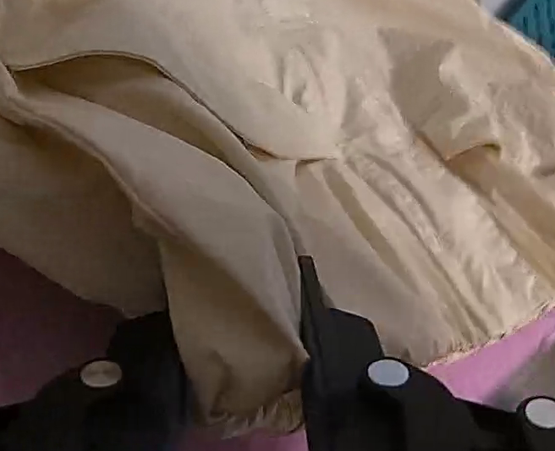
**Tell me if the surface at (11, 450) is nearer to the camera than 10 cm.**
Yes

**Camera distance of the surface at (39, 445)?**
Approximately 6.2 cm.

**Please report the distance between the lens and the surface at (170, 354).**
About 8.7 cm from the camera.

